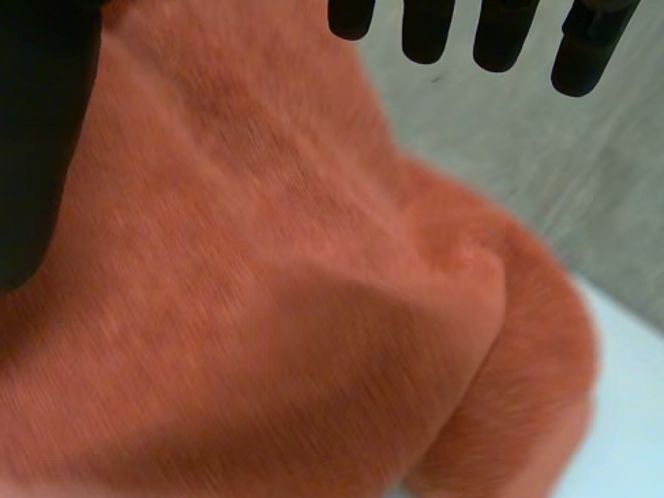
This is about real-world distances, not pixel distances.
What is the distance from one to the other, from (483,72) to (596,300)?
0.283 meters

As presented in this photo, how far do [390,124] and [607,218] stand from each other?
0.296 metres

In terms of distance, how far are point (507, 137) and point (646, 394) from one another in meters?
0.309

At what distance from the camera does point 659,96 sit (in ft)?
1.585

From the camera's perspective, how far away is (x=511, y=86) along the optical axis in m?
0.582

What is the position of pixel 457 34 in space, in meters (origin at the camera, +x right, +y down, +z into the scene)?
(0.145, -0.249, 0.625)

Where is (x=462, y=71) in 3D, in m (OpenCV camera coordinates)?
(0.152, -0.206, 0.625)

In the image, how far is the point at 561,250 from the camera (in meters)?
0.553

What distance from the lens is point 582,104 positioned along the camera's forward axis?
53.1 centimetres

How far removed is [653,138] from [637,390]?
0.241 m

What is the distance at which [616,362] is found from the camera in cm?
40.8

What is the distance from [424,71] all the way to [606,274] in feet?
1.048

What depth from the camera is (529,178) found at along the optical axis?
57.3cm

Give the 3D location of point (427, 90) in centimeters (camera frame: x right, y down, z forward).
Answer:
(11.7, -19.4, 66.1)

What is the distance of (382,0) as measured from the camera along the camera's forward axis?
2.302 ft

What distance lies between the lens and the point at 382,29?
70.5 cm

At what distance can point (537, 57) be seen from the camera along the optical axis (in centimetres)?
56.1
